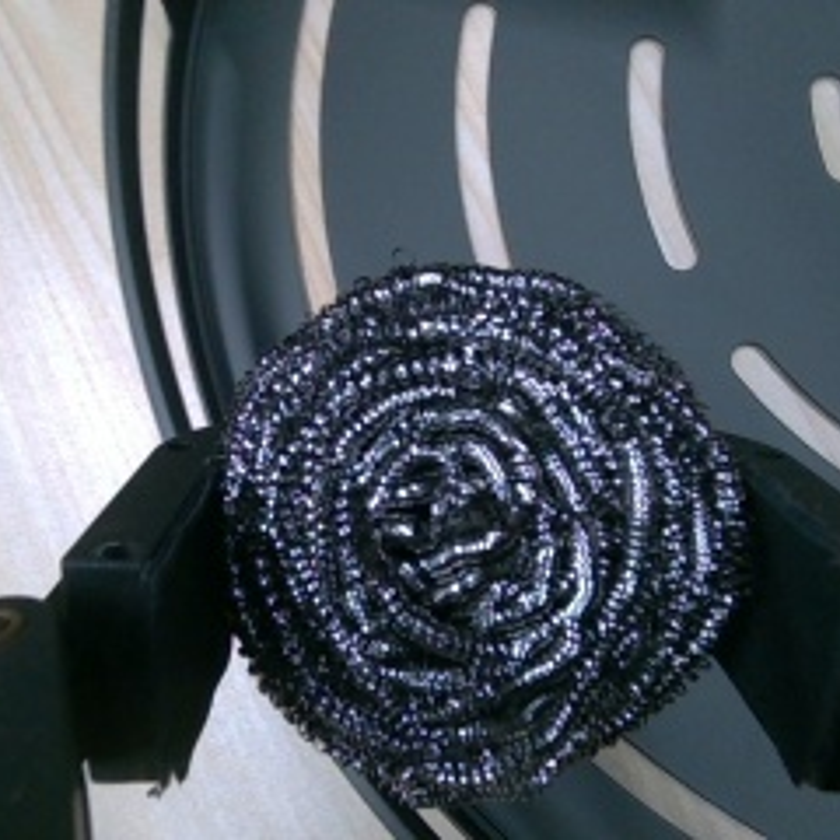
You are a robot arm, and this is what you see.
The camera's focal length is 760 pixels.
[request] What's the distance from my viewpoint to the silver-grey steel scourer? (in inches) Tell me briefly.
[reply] Measured from the camera, the silver-grey steel scourer is 3.0 inches away.
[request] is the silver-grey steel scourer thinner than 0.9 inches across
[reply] no
